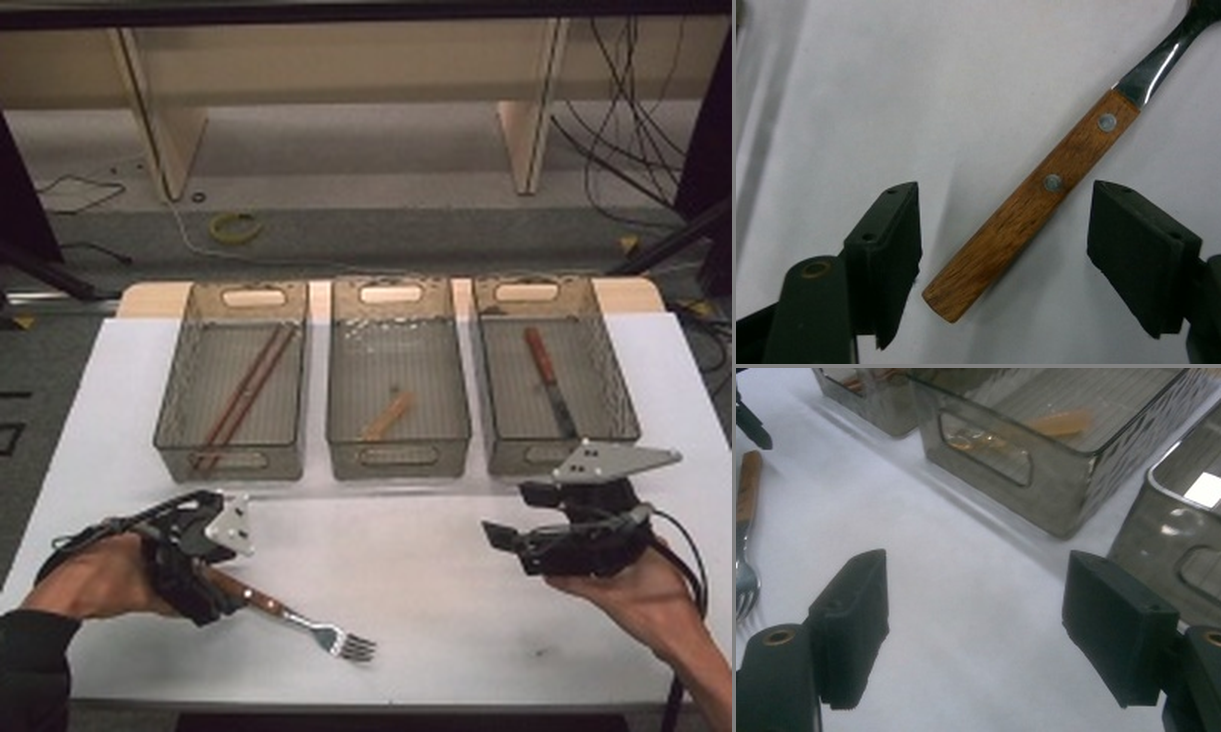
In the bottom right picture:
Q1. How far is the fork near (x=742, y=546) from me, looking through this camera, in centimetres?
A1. 23.8 cm

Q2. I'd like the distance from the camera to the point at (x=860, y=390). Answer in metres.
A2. 0.314 m

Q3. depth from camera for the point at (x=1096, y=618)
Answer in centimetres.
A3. 8.7 cm

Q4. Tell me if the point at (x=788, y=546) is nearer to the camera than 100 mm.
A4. no

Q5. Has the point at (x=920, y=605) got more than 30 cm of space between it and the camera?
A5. no

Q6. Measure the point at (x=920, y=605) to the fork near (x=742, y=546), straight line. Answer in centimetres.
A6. 15.2 cm

